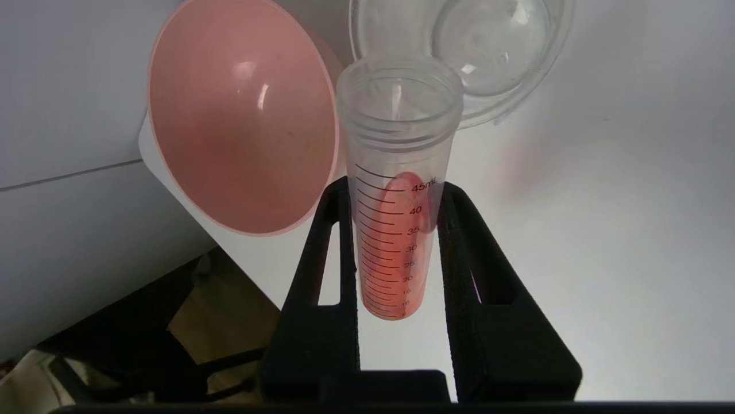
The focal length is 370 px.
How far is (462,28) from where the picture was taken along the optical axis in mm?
228

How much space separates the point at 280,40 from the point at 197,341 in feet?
6.144

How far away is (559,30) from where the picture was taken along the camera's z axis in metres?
0.211

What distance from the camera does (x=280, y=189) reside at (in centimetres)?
28.8

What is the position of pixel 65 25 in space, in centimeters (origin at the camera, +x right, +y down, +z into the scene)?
(-20.1, -12.0, 24.8)

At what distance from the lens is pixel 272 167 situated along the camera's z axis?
29.8cm

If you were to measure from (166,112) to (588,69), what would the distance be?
0.891 feet

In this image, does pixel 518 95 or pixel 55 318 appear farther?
pixel 55 318

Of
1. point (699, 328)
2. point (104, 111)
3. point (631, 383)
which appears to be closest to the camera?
point (699, 328)

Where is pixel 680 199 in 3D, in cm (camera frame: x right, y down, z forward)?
(18.1, -0.2, 21.0)

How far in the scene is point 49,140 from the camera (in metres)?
0.299

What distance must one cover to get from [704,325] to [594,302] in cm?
5.8

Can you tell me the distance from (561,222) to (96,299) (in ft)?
2.134

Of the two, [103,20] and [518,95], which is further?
[103,20]

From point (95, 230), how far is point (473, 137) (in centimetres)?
44.1

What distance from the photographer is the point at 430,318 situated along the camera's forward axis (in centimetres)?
30.6

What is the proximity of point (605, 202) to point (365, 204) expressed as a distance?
0.186 metres

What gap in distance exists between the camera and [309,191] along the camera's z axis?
0.914ft

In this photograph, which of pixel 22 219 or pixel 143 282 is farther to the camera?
pixel 143 282

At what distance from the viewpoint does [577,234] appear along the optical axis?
0.239m

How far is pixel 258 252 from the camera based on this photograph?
14.61 inches

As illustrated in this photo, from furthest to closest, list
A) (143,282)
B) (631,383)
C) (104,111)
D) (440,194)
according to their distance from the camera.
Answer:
(143,282)
(104,111)
(631,383)
(440,194)

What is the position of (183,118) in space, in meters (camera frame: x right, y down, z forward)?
(-0.131, -0.062, 0.267)
